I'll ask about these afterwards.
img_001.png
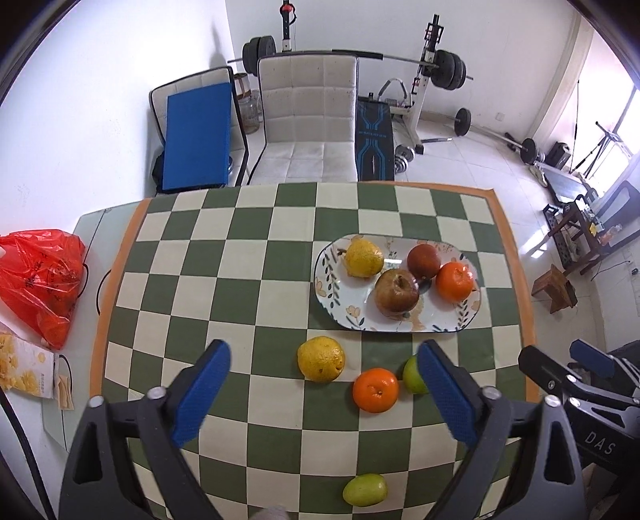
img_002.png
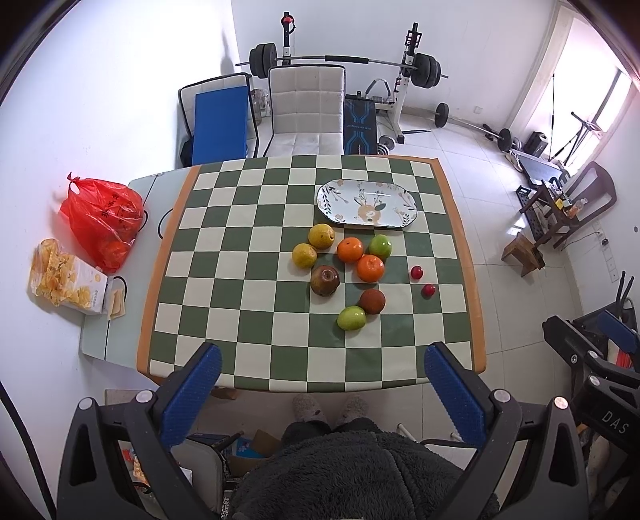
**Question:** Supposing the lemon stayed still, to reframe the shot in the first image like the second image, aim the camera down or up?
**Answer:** Down

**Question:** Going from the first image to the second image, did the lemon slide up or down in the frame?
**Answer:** Up

